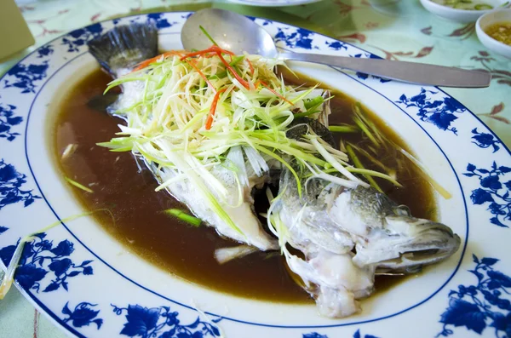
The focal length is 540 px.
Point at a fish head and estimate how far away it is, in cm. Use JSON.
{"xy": [390, 232], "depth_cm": 25.4}
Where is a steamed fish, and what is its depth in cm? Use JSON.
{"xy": [255, 149], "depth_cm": 29.2}
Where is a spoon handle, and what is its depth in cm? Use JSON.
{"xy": [400, 70], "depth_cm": 36.0}
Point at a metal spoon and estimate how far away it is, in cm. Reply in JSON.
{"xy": [263, 44], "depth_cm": 40.4}
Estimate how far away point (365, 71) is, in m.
0.367
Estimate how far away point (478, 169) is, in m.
0.306
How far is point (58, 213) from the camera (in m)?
0.294
